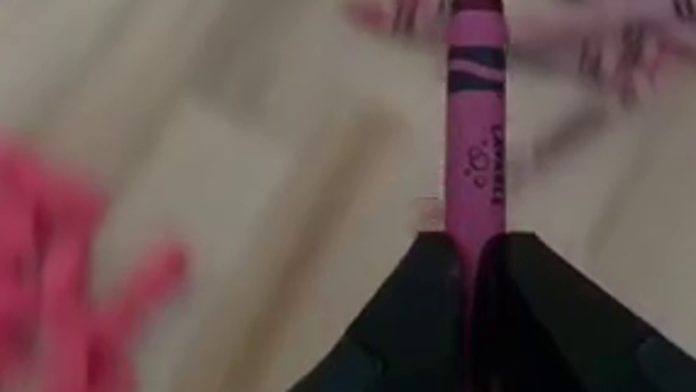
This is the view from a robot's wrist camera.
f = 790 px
> Range to the point at (122,188) in m?
Approx. 0.247 meters
> Give an estimate of the distance between the point at (122,188) and the point at (332,332). (Unit: m)
Approx. 0.078 meters
> Judge whether the point at (332,332) lies more than 0.14 meters away from the camera. Reply YES or NO.
YES
> the camera and the point at (463,230) less than 0.04 meters apart? Reply YES or NO.
NO
> What's the range from the camera to the point at (453,269) in m?
Approx. 0.093 meters
> Depth estimate for the point at (631,91), please. (Unit: m)
Approx. 0.247 meters
> what depth is the point at (23,342) at
(Unit: m)
Approx. 0.232 meters
